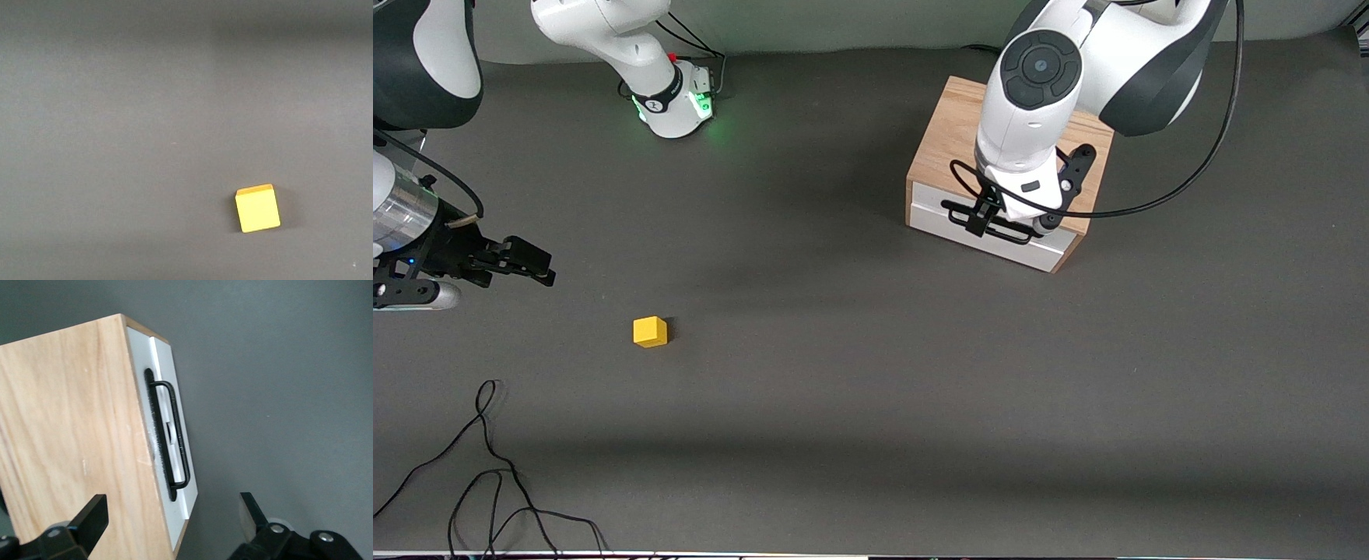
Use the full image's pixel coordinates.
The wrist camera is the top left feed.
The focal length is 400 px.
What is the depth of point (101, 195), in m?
0.574
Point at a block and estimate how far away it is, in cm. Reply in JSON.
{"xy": [258, 209], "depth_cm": 52.0}
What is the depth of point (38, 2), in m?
0.547
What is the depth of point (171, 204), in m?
0.572
